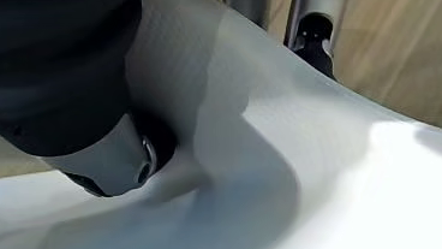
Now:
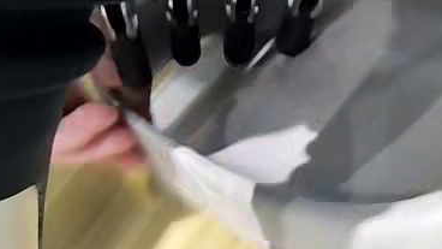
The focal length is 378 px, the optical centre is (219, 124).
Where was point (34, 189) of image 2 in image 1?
on the gripper
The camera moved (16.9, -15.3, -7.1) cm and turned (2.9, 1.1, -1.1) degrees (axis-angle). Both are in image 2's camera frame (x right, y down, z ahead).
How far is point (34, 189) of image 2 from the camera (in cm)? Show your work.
In image 1: it moves with the camera, so can't triangulate
Estimated depth ≈ 7.3 cm
